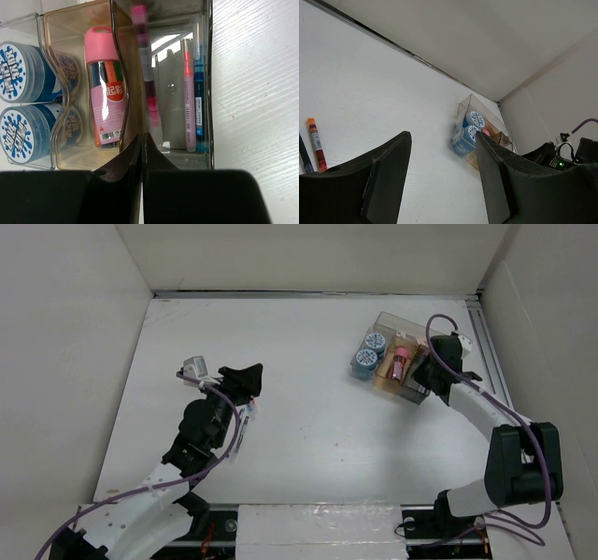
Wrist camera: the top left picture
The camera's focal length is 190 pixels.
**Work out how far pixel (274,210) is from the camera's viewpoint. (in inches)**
around 7.6 in

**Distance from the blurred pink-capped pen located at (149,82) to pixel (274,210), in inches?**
around 7.3 in

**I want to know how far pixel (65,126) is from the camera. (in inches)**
around 8.3 in

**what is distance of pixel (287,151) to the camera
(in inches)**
around 7.2 in

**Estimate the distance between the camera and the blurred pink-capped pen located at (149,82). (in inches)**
around 7.8 in

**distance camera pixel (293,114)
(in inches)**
around 7.0 in

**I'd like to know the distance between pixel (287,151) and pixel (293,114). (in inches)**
around 1.5 in

